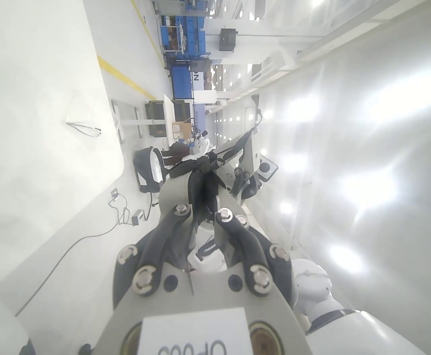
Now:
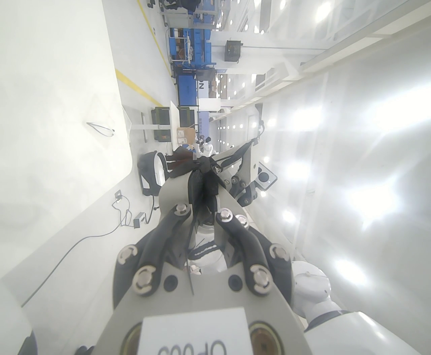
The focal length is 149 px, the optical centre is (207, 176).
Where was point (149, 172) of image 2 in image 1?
[145, 169]
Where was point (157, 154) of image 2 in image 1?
[153, 149]
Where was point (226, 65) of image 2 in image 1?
[221, 55]
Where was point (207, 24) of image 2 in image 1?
[200, 11]
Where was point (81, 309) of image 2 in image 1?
[83, 308]
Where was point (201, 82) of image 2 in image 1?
[196, 74]
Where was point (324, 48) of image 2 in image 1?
[321, 35]
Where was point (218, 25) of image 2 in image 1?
[211, 12]
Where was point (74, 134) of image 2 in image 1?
[52, 137]
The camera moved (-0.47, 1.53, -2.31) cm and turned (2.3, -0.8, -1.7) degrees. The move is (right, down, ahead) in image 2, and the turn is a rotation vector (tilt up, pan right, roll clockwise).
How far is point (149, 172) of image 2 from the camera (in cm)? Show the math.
Same point in image 1: (145, 169)
Lens distortion: small
Without the rotation = (145, 169) rotated by (-2.3, 0.8, 1.7) degrees = (148, 173)
Parallax in x = 148 - 149 = -1 px, too small to triangulate
Estimated depth ~ 214.0 cm
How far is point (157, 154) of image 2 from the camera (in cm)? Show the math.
Same point in image 1: (153, 149)
Lens distortion: small
Without the rotation = (153, 149) rotated by (-2.3, 0.8, 1.7) degrees = (156, 154)
Parallax in x = 156 - 157 = -1 px, too small to triangulate
Estimated depth ~ 220.4 cm
